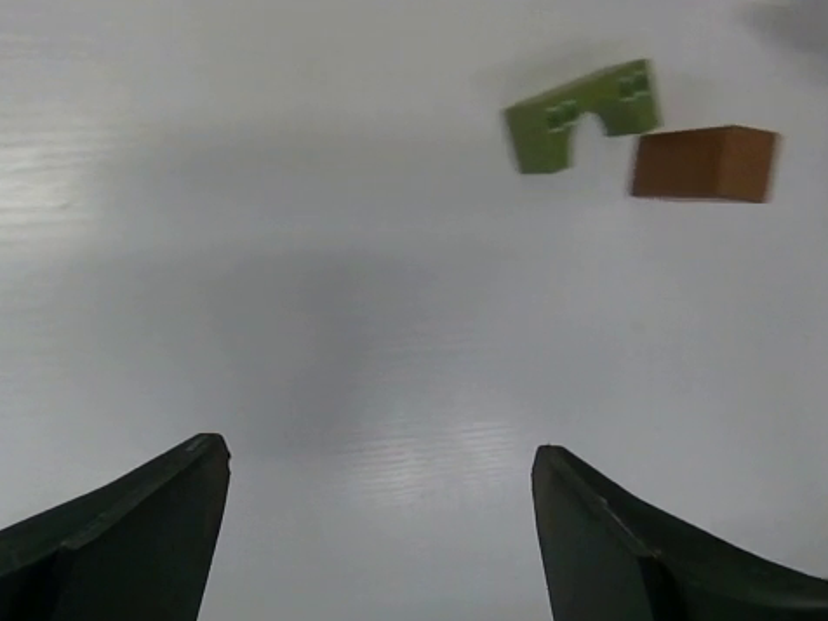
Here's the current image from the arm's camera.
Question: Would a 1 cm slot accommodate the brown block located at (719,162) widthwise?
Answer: No

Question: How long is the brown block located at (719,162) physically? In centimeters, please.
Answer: 6 cm

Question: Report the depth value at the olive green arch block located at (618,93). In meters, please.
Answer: 0.29 m

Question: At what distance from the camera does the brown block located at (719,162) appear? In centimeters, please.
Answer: 29 cm

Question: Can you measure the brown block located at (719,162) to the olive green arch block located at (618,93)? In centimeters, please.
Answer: 5 cm

